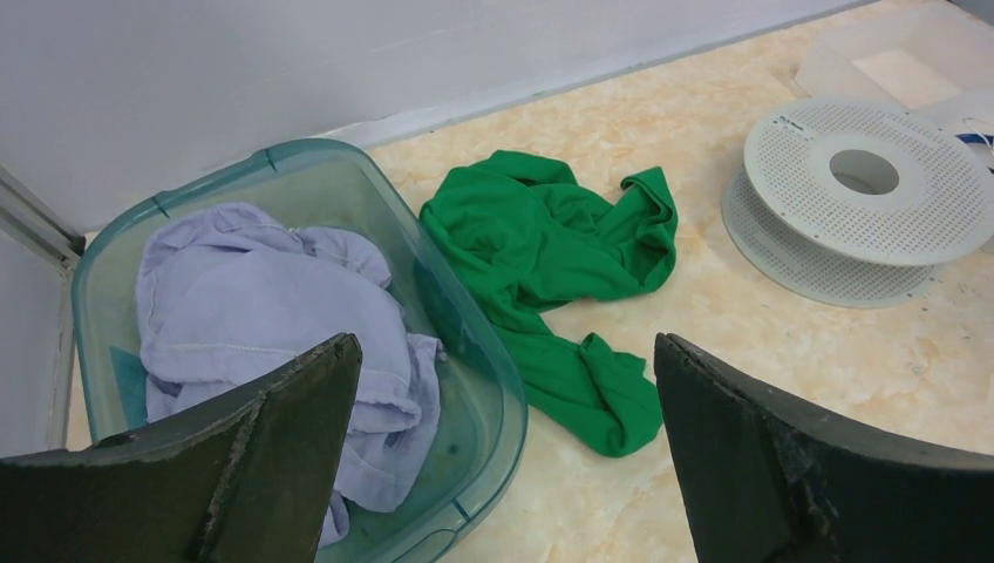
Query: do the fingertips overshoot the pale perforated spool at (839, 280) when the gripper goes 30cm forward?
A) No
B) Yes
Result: B) Yes
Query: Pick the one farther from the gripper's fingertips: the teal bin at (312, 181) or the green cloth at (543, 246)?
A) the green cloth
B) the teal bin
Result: B) the teal bin
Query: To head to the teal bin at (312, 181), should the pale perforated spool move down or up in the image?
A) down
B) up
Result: B) up
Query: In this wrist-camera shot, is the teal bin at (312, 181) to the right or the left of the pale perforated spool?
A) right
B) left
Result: B) left
